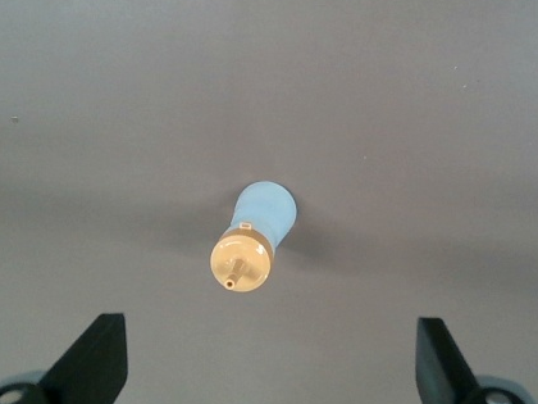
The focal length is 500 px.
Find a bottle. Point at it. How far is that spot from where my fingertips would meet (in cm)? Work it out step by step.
Where the fingertips would meet: pixel (275, 327), depth ≈ 16.4 cm
Bottle: pixel (263, 218), depth ≈ 47.6 cm
Forward = object depth − fingertip depth = 47.6 − 16.4 = 31.2 cm
Right of the fingertips ≈ -3.2 cm
Down from the fingertips ≈ 0.9 cm
Total distance = √(forward² + right² + down²) = √(31.2² + (-3.2)² + 0.9²) = 31.4 cm
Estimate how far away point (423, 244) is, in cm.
58.2
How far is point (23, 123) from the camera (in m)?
0.585
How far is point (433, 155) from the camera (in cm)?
56.2
